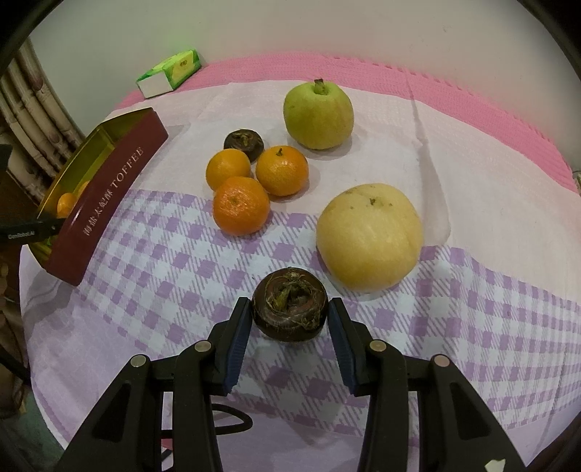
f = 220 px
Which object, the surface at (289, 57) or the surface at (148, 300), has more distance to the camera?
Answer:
The surface at (289, 57)
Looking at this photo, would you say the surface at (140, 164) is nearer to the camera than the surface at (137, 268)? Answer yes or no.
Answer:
No
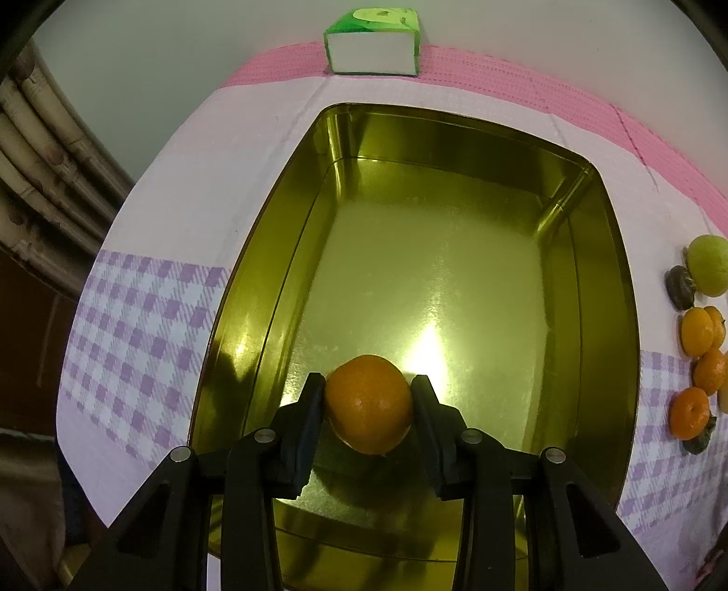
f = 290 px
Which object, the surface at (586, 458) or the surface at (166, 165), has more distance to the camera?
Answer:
The surface at (166, 165)
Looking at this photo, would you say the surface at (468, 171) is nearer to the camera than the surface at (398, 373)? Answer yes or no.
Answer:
No
